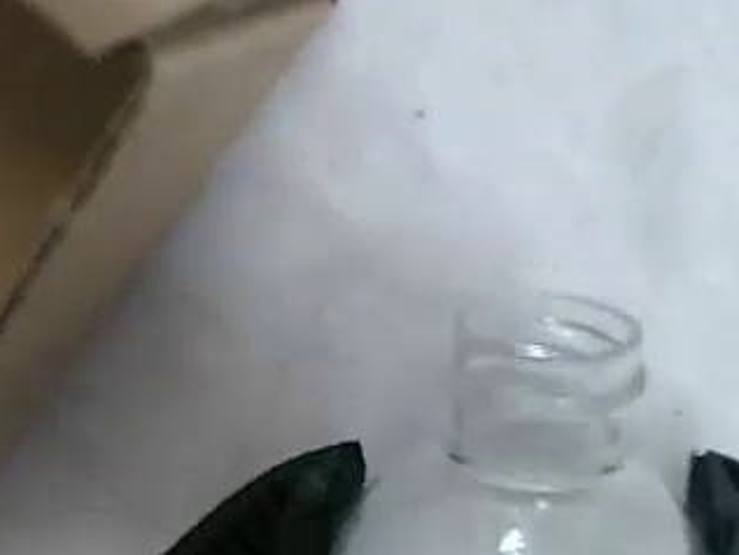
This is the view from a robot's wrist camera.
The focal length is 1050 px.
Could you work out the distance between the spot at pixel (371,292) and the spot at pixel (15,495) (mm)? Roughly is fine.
61 mm.
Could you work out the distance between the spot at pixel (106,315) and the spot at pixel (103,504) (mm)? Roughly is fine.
29 mm.
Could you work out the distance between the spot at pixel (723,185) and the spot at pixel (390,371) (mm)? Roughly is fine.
50 mm.
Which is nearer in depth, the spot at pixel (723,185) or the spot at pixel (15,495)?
The spot at pixel (723,185).
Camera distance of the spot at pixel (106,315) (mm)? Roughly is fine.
144 mm.
